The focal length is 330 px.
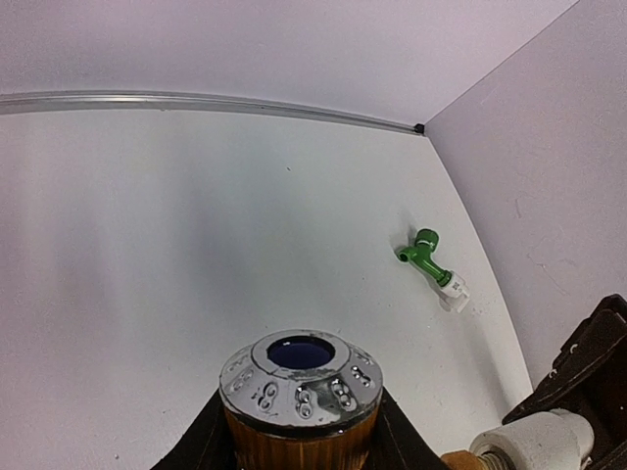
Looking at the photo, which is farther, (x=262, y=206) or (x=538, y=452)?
(x=262, y=206)

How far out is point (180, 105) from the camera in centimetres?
41.1

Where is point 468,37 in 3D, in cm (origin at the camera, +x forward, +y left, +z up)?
(51.3, -31.3, 36.6)

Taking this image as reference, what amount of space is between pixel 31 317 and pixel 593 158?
904mm

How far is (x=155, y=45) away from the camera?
0.342 metres

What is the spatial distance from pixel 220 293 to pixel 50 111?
11.87 inches

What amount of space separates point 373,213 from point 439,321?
0.680ft

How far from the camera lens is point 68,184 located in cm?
28.2

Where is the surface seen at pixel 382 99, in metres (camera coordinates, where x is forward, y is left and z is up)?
(0.637, -0.159, 0.266)

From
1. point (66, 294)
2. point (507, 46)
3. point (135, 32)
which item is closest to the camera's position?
point (66, 294)

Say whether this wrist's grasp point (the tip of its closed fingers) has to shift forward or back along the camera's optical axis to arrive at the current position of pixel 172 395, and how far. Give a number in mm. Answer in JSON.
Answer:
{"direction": "forward", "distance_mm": 167}

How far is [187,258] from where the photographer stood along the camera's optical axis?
327 millimetres

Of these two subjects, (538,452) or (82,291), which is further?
(82,291)

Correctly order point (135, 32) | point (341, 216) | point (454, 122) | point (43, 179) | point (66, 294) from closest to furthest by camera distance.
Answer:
point (66, 294)
point (43, 179)
point (135, 32)
point (341, 216)
point (454, 122)

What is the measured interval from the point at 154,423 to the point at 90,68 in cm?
40.4

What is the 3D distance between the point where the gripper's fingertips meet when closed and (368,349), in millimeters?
333

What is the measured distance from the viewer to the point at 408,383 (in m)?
0.410

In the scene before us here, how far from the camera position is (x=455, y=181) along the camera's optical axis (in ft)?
2.500

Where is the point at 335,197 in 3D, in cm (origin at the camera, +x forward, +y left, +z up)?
(48.8, -4.5, 4.7)

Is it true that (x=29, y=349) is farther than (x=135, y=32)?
No

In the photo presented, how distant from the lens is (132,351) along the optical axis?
0.258 meters

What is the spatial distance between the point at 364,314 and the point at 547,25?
732 mm

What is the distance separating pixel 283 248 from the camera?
1.306 ft

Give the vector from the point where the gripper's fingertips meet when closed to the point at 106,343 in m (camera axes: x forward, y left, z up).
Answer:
(0.154, 0.176, -0.049)

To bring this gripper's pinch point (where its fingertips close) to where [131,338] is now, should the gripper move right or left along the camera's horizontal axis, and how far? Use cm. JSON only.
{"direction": "left", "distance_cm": 15.7}

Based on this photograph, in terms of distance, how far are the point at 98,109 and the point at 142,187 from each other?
129 mm

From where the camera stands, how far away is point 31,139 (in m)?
0.273
